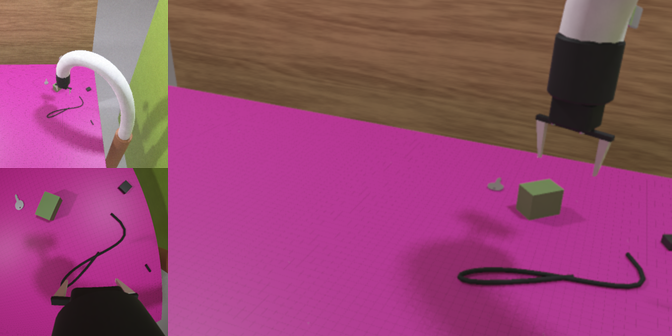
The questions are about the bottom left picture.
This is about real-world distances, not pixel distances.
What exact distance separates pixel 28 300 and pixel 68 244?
0.728 feet

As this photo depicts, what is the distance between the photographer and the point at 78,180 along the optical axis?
0.251m

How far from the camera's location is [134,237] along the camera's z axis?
0.290 m

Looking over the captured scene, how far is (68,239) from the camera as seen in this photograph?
0.935 ft

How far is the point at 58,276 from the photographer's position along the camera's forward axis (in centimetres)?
30.8

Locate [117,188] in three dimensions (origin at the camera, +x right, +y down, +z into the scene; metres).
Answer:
(0.084, -0.156, 0.258)

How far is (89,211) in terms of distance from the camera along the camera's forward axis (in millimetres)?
271

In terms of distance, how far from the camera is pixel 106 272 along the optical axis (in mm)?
310

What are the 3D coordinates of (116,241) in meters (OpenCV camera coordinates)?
(0.080, -0.027, 0.290)

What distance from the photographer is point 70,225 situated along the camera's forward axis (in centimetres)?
27.7

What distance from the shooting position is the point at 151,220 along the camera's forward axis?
0.919 feet

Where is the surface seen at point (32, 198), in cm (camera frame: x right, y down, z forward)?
(-12.7, -13.1, 25.6)

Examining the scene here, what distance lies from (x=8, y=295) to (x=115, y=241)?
36.9 centimetres

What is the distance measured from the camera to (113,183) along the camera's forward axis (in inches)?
10.02
